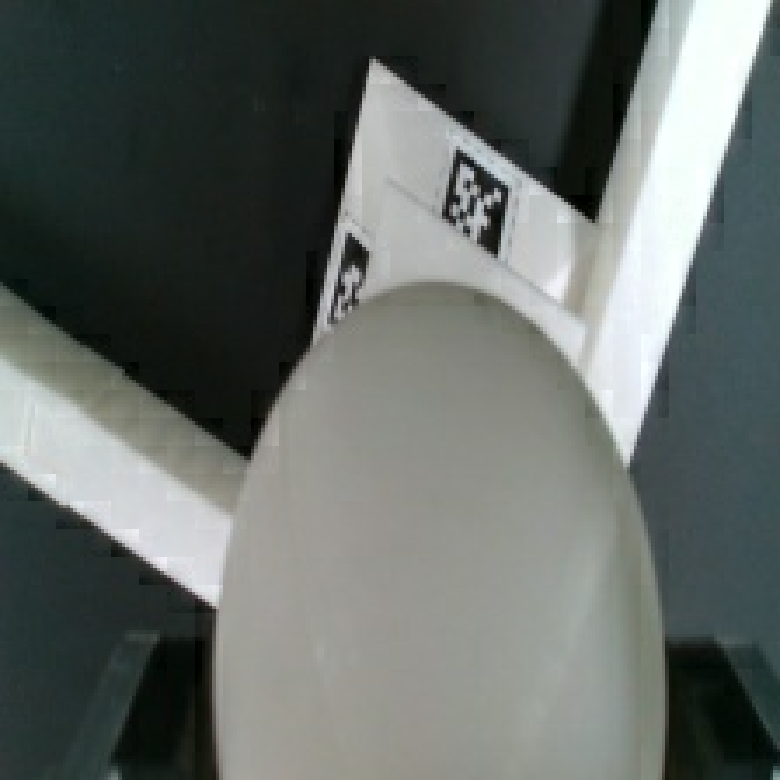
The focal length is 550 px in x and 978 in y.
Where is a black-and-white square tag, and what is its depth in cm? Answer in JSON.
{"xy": [475, 200], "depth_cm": 18.3}
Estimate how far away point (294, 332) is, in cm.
20.6
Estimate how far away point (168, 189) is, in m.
0.200
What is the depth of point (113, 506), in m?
0.186
